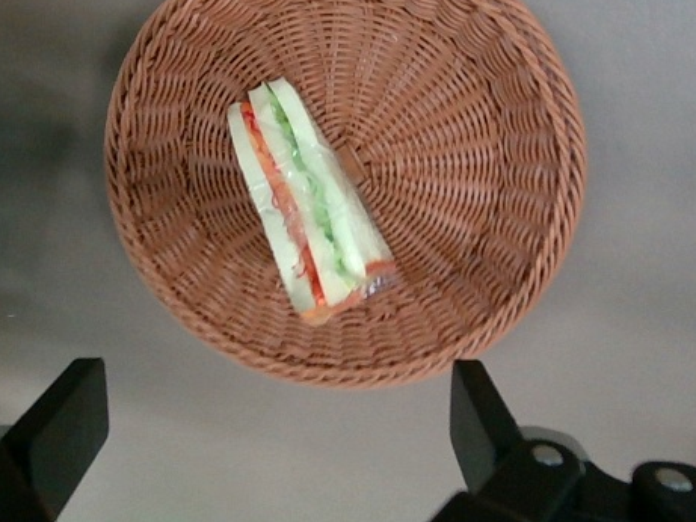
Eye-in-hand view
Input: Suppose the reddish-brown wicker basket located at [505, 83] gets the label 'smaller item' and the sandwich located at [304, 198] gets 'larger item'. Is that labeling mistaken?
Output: yes
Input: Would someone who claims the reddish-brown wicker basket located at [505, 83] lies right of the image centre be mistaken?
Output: no
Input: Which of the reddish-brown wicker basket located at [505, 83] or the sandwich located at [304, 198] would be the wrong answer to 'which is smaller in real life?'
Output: the reddish-brown wicker basket
